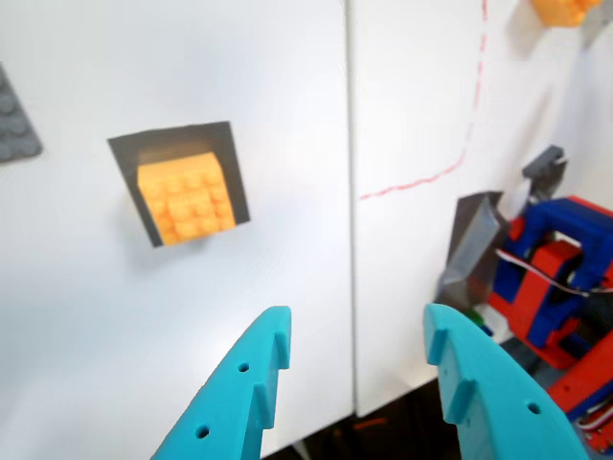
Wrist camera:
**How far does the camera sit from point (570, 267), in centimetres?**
It's about 22.2 cm away.

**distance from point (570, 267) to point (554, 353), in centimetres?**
That's roughly 7.2 cm.

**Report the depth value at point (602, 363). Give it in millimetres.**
Close to 199 mm.

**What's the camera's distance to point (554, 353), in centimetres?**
It's 24.9 cm away.

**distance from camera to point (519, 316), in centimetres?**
I'd say 26.4 cm.

